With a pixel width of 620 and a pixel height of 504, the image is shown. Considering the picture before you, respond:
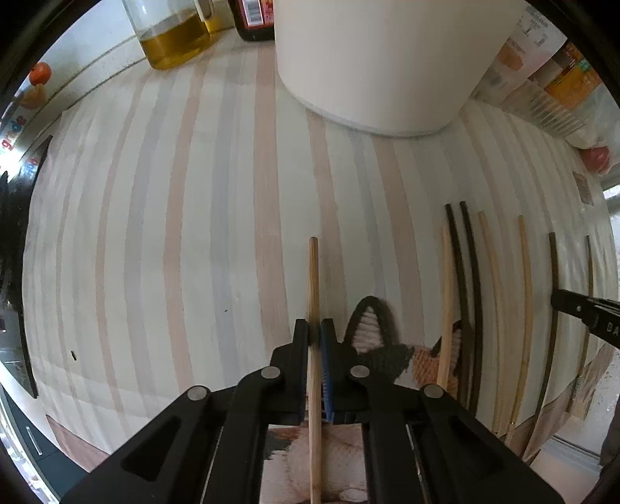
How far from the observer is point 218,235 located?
123mm

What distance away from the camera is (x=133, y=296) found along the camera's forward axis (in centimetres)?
11.4

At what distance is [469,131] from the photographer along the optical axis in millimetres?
161

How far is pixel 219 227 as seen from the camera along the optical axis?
12.4 cm

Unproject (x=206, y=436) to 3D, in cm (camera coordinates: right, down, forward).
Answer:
(-3.0, 4.9, 4.8)

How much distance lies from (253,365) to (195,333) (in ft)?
0.119

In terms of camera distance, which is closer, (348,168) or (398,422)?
(398,422)

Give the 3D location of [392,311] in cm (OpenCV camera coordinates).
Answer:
(4.5, 3.0, 13.2)

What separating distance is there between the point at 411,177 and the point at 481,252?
0.075 meters

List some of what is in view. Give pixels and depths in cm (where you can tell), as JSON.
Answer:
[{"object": "big white container", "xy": [387, 65]}, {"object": "light wooden chopstick", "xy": [314, 279], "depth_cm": 12.3}, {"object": "striped bench", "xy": [174, 232], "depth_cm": 12.0}, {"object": "dark bottle", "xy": [254, 19]}]

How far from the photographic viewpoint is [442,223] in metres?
0.143

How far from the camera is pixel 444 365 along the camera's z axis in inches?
4.98

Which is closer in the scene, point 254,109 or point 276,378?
point 276,378

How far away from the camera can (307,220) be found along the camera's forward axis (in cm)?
13.4

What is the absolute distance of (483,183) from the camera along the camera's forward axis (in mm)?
153

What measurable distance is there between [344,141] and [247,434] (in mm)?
159

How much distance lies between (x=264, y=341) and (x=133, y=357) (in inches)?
3.58

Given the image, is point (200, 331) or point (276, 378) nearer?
point (276, 378)
